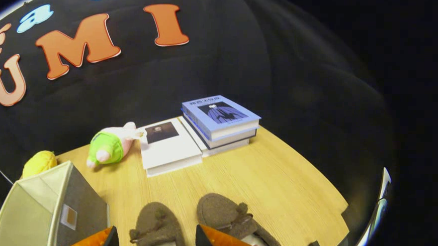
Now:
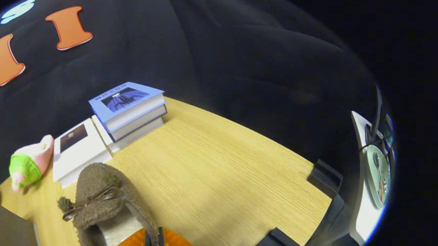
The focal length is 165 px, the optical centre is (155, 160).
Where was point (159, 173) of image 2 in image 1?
[246, 185]
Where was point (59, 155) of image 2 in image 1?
[147, 145]
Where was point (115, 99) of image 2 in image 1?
[214, 111]
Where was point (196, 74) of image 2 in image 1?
[273, 99]
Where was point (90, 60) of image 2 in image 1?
[185, 64]
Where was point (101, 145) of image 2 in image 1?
[196, 149]
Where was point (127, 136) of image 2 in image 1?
[219, 147]
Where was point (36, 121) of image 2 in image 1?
[118, 105]
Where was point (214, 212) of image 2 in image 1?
[282, 224]
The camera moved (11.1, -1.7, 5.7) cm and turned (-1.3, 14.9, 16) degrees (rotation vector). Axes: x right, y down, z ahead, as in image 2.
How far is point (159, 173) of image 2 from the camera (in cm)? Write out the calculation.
Same point in image 1: (246, 185)
Lens distortion: too large to triangulate
Depth ≈ 30.5 cm
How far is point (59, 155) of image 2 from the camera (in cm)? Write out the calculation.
Same point in image 1: (147, 145)
Lens distortion: too large to triangulate
Depth ≈ 41.4 cm
